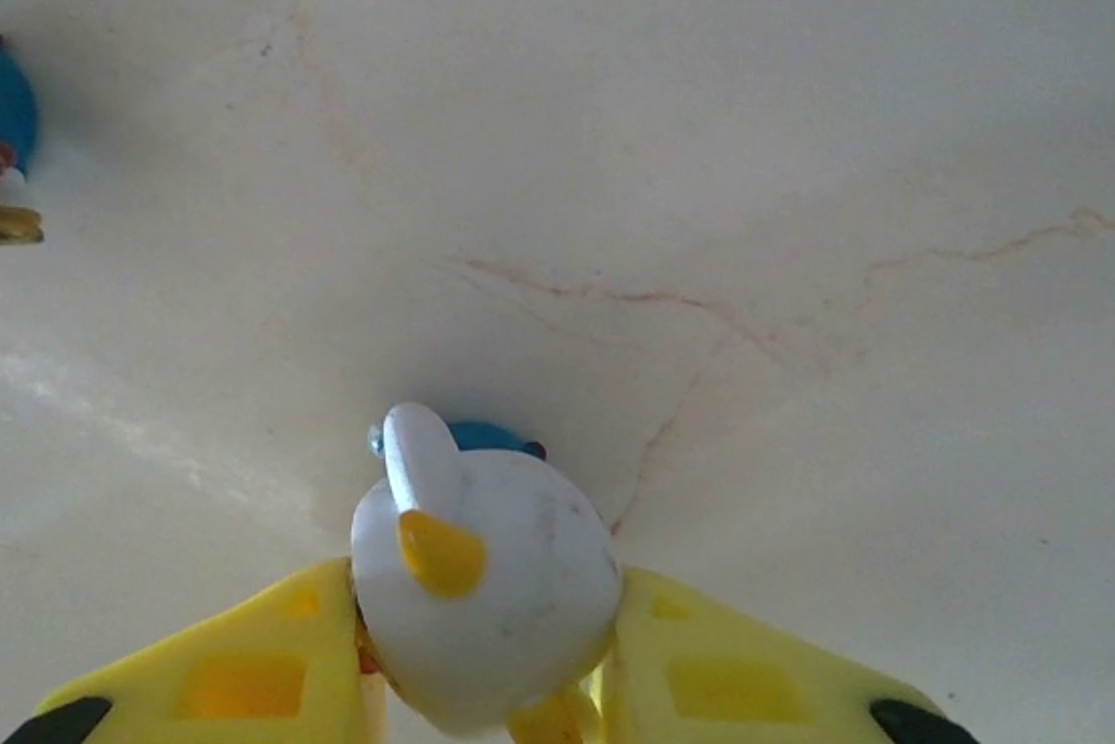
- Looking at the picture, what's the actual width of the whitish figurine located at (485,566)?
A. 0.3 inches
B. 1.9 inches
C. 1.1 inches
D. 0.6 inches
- C. 1.1 inches
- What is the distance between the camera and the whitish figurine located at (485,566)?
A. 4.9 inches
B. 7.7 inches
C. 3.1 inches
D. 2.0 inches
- C. 3.1 inches
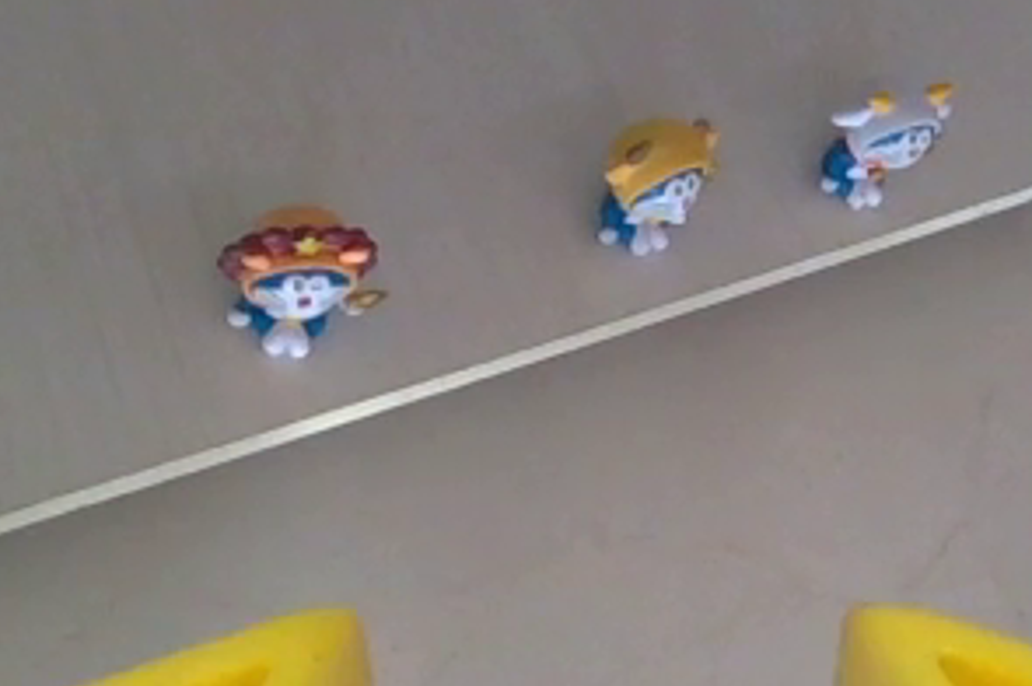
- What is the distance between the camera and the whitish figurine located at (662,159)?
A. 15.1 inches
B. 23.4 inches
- A. 15.1 inches
